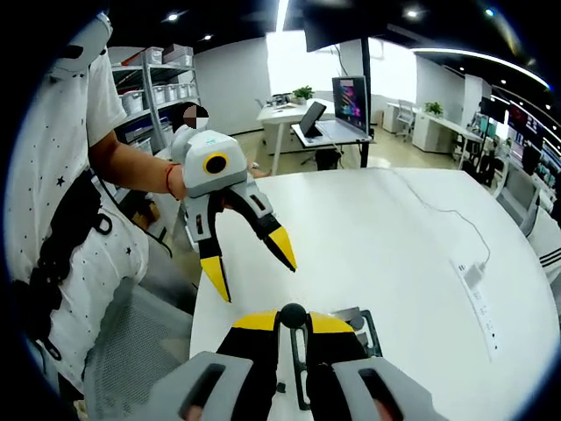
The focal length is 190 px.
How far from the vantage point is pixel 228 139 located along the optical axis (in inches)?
6.86

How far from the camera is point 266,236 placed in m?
0.201

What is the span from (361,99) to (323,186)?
0.372m

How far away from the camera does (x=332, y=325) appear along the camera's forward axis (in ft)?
0.284

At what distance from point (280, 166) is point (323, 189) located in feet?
6.667

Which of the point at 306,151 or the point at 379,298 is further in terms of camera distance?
the point at 306,151

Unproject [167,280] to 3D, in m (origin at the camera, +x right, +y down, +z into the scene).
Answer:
(-0.241, 0.116, 0.303)

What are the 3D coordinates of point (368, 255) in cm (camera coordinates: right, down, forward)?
(16.9, 7.0, 36.2)

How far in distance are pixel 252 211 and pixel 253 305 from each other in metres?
0.186

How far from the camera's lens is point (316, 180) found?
1.971 ft

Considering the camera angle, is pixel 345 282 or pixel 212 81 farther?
pixel 212 81

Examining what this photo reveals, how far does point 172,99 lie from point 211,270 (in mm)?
2377

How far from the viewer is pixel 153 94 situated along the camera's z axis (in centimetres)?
111.4

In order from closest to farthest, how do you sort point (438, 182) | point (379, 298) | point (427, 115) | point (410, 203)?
point (379, 298) → point (410, 203) → point (438, 182) → point (427, 115)

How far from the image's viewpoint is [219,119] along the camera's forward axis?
3.595 meters

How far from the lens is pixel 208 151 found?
165 millimetres

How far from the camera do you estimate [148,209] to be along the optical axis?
4.696ft

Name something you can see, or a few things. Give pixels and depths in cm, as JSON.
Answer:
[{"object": "small dark grey rubber stopper", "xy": [291, 312], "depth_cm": 11.7}]
